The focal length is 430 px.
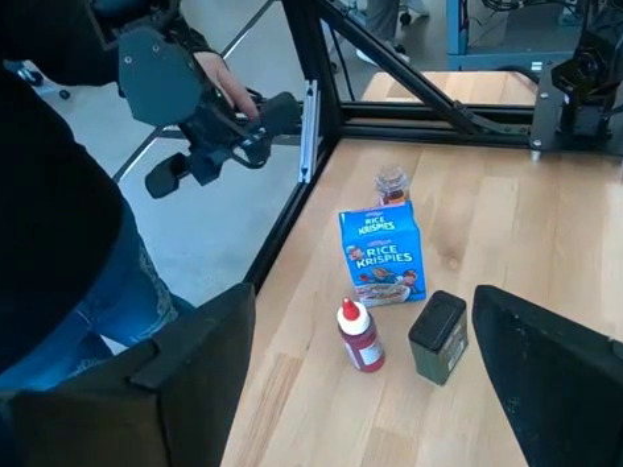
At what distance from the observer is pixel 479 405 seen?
1.300 feet

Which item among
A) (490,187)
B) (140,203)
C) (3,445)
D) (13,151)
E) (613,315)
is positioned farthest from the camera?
(140,203)

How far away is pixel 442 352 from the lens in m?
0.37

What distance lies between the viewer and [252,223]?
1.86 metres

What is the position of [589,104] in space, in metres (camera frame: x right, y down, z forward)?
(0.340, -0.158, 0.506)

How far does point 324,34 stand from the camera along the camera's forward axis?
59.2 centimetres

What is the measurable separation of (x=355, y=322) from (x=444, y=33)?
2094mm

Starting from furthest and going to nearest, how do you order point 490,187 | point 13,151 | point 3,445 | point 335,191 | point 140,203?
point 140,203
point 335,191
point 490,187
point 13,151
point 3,445

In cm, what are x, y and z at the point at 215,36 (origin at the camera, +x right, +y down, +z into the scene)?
(-72.3, -149.7, 325.3)

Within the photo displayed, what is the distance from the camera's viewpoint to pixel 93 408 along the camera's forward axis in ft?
0.15

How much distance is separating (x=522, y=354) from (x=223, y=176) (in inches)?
83.64

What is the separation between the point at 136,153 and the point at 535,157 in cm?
224.2

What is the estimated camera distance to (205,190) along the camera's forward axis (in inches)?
82.65

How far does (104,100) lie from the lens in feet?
9.95

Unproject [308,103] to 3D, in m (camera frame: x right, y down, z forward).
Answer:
(-0.005, -0.196, 0.645)

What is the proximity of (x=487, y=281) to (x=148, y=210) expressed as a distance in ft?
6.33

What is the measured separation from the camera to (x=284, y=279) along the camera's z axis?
21.91 inches

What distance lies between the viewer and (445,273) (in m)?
0.49

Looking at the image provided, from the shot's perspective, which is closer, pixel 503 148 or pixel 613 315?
pixel 613 315

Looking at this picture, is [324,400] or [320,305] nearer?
[324,400]

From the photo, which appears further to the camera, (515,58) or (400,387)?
(515,58)

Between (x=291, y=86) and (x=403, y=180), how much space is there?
83.57 inches

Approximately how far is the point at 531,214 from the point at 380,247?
22.7 cm
